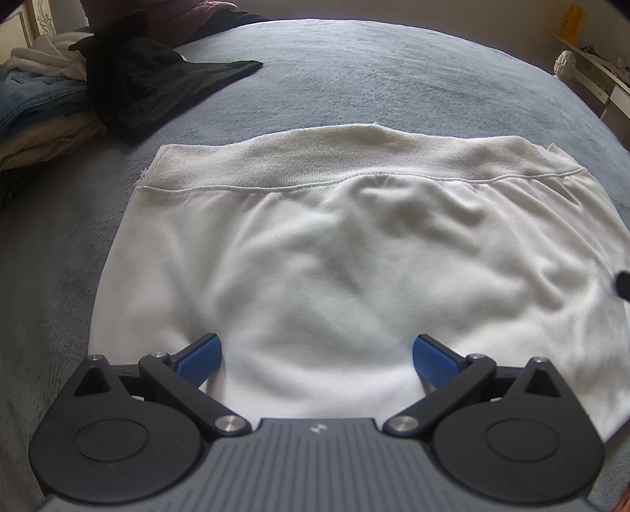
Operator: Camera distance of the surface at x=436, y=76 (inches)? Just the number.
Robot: 14.0
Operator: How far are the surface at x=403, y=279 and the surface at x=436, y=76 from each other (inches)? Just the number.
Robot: 15.2
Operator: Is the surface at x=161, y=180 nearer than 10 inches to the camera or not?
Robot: yep
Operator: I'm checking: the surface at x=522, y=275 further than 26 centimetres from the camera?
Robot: nope
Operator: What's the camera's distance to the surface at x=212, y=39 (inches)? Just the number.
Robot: 19.0
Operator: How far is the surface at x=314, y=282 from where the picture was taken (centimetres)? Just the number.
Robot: 15.6
